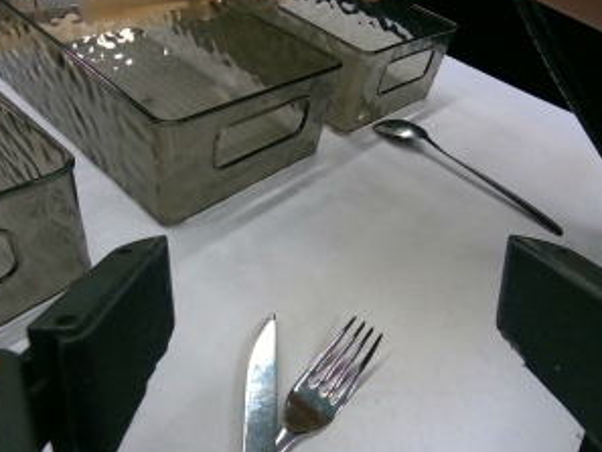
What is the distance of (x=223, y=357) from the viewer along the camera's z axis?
8.60 inches

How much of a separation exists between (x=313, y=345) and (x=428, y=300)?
3.26 inches

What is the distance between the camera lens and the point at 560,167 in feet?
1.385

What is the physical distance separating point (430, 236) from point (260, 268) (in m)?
0.128

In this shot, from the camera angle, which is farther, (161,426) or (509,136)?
(509,136)

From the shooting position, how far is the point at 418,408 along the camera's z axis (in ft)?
0.717

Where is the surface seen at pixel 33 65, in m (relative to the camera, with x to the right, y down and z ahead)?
(-0.181, -0.109, 0.297)

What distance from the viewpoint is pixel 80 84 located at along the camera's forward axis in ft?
0.859

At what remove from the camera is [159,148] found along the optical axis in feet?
0.764

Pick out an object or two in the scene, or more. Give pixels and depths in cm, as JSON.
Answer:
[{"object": "spoon", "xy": [469, 169], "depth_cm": 38.3}, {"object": "fork", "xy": [329, 382], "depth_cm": 21.9}, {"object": "wood-handled knife", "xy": [260, 390], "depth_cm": 20.8}]

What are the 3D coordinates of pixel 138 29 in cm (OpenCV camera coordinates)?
(-16.8, -20.4, 45.6)

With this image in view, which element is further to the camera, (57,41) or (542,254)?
(57,41)

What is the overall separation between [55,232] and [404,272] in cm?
19.9

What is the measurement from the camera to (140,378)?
0.268 feet

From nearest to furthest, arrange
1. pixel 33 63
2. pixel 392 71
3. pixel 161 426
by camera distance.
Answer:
pixel 161 426 < pixel 33 63 < pixel 392 71

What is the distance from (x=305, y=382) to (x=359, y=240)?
11.3 centimetres

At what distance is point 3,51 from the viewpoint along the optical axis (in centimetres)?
32.5

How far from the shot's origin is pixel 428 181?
1.191 feet
